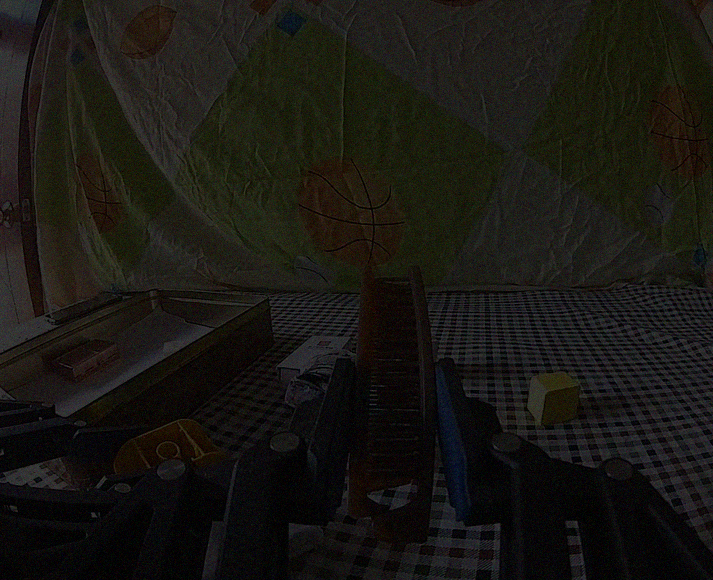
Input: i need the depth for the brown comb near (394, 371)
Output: about 11.6 cm
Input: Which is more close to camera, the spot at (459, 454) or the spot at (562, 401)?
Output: the spot at (459, 454)
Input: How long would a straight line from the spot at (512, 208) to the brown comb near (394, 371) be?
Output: about 44.8 cm
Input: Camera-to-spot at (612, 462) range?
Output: about 6.1 cm
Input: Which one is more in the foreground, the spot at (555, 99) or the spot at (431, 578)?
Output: the spot at (431, 578)
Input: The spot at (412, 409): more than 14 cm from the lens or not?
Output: no
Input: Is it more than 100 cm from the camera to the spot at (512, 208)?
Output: no
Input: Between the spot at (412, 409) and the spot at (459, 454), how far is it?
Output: about 3.3 cm
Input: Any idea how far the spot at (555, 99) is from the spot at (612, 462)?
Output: about 53.7 cm
